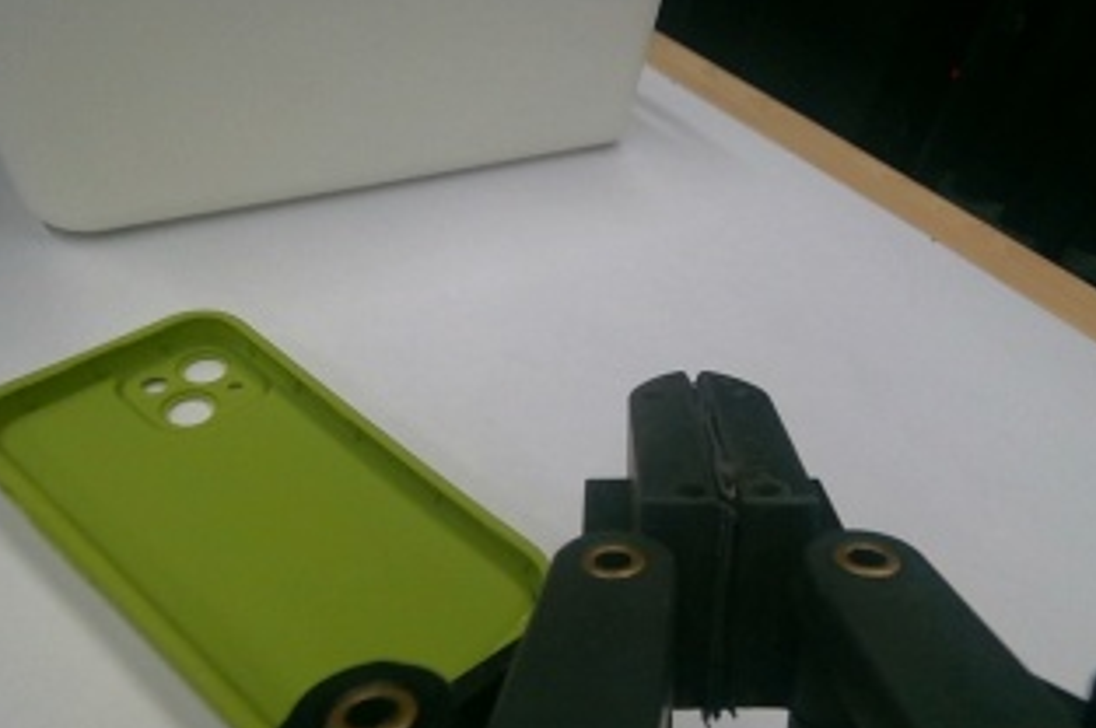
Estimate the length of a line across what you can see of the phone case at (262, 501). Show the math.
Actual size ≈ 7.6 cm
Endpoints: (138, 624), (353, 414)
Size in pixels = √((353 − 138)² + (624 − 414)²) = 301 px
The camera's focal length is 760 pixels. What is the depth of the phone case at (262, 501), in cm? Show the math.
Depth = focal length × actual size / size in pixels = 760 × 7.6 / 301 = 19.2 cm
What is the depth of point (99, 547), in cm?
18.9
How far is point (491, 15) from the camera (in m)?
0.305
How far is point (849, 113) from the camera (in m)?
1.526
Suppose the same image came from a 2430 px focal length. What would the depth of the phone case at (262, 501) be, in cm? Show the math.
Depth = focal length × actual size / size in pixels = 2430 × 7.6 / 301 = 61.4 cm
